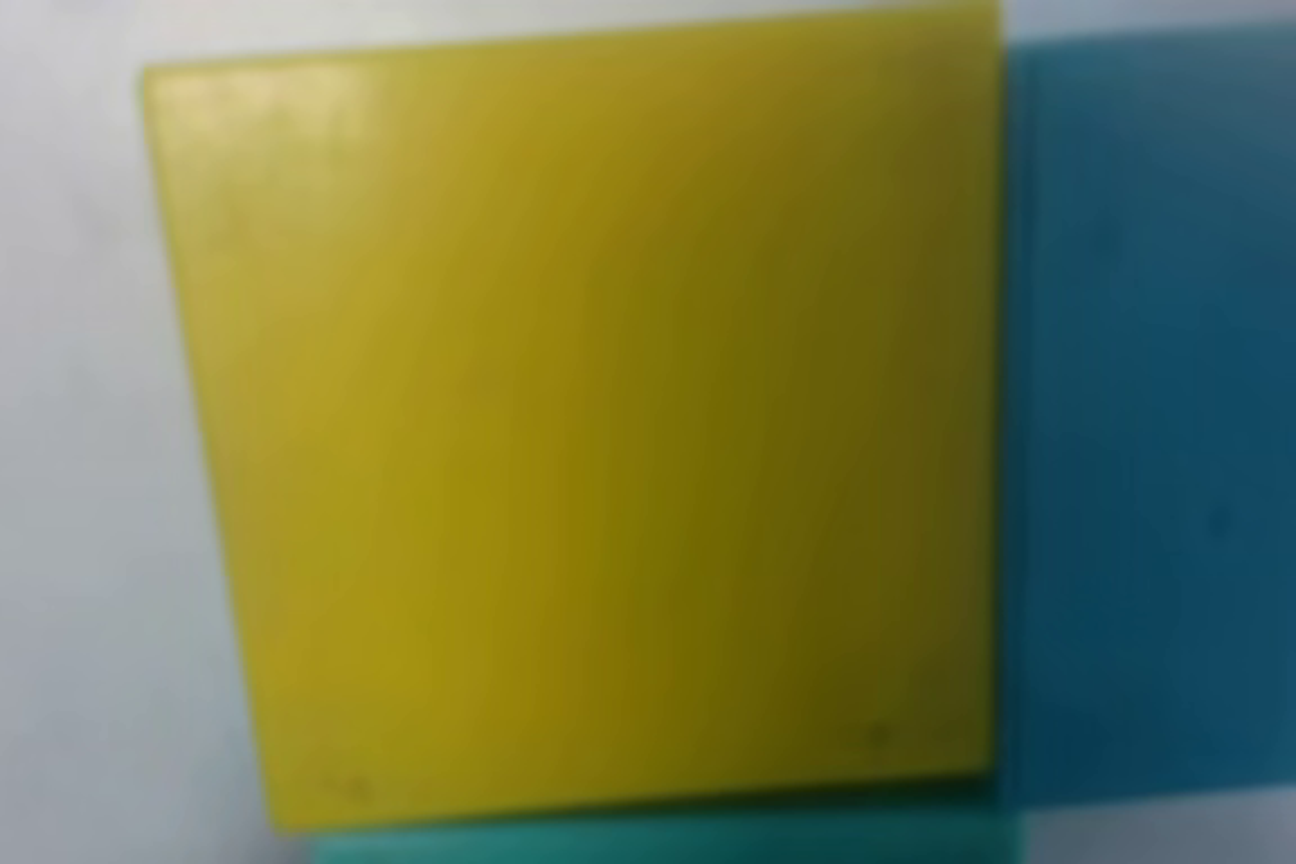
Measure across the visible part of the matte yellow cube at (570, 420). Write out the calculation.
Actual size ≈ 4.7 cm
Edge pixels: (207, 451), (992, 386)
Apparent size = √((992 - 207)² + (451 - 386)²) = 788 px
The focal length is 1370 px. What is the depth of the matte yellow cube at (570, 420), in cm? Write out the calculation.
Distance from the camera = focal length × actual size / apparent size = 1370 × 4.7 / 788 = 8.2 cm
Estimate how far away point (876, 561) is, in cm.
8.4
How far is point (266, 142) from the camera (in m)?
0.08
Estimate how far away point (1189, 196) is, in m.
0.08
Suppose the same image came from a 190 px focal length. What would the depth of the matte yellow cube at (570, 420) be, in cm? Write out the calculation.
Distance from the camera = focal length × actual size / apparent size = 190 × 4.7 / 788 = 1.1 cm
